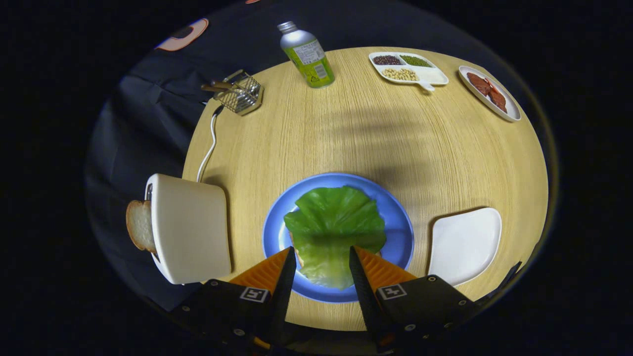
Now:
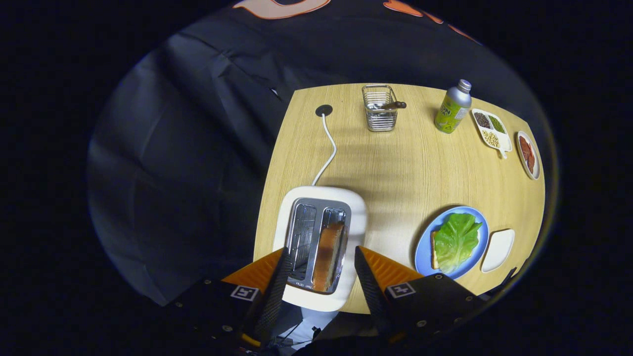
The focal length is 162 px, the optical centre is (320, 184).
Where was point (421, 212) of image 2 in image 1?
[277, 192]
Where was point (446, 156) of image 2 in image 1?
[315, 113]
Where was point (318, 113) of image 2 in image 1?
[213, 115]
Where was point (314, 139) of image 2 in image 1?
[206, 139]
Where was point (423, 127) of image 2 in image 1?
[292, 92]
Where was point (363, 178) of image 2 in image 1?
[228, 165]
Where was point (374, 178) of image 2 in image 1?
[234, 162]
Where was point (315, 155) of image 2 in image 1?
[204, 153]
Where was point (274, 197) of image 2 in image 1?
hidden
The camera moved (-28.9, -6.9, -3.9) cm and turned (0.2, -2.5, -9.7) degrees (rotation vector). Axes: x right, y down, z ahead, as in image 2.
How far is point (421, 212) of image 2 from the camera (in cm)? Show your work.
Match in image 1: (277, 192)
Lens distortion: too large to triangulate
Depth by eye ~ 30.8 cm
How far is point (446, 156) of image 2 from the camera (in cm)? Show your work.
Match in image 1: (315, 113)
Lens distortion: too large to triangulate
Depth by eye ~ 31.4 cm
